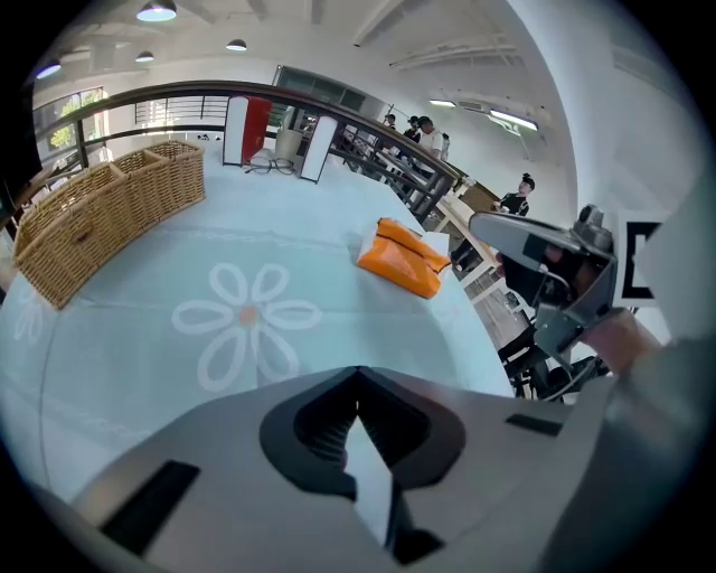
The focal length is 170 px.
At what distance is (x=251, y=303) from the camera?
169mm

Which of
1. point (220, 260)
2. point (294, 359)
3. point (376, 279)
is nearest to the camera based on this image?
point (294, 359)

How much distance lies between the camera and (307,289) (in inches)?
8.35

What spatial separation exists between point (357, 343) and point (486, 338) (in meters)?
0.321

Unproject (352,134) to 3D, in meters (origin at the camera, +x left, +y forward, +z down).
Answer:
(0.106, 3.039, -3.378)

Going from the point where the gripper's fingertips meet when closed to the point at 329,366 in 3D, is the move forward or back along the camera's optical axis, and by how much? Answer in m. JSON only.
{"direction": "forward", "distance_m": 0.056}

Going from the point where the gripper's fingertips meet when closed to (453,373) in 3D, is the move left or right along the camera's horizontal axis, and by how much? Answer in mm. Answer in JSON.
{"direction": "right", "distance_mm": 142}

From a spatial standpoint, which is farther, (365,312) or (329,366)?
(365,312)

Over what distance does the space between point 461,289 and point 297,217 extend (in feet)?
1.390

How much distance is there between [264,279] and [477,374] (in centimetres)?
37.1

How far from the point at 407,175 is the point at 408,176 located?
0.034 meters

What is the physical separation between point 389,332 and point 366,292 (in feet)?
0.225

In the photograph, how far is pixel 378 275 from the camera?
288 mm

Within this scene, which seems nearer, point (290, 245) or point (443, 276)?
point (290, 245)

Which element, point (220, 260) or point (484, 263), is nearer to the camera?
point (220, 260)

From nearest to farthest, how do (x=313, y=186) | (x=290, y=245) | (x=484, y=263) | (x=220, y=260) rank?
(x=220, y=260) < (x=290, y=245) < (x=313, y=186) < (x=484, y=263)

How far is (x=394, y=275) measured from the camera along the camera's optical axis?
0.915ft

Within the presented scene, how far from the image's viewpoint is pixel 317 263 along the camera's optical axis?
246 millimetres

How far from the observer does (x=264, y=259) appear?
0.690 feet

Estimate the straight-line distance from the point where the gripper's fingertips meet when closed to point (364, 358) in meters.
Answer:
0.083

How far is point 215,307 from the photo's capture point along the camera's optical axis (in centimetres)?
14.8

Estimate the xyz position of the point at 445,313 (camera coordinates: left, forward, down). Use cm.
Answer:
(-17.3, 30.8, 5.6)

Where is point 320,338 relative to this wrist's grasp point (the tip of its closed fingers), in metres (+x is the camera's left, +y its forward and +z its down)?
(0.049, 0.071, 0.006)

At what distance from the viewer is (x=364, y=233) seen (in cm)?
35.5

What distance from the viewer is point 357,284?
25.4cm

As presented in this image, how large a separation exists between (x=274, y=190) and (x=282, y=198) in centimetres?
3.6

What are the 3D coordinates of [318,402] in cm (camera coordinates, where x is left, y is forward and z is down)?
(1.8, 6.6, 5.3)
